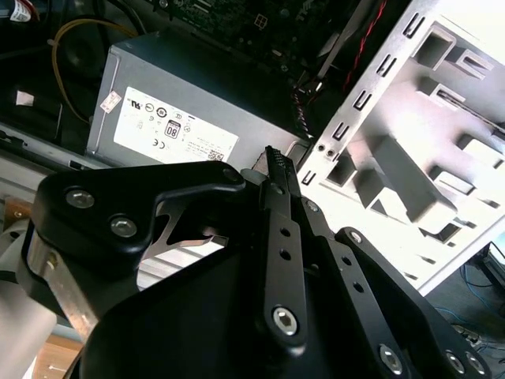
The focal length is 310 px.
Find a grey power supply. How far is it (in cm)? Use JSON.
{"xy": [179, 100], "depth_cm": 20.0}
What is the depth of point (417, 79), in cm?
33.1
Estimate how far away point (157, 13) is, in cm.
30.6
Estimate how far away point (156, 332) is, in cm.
5.8
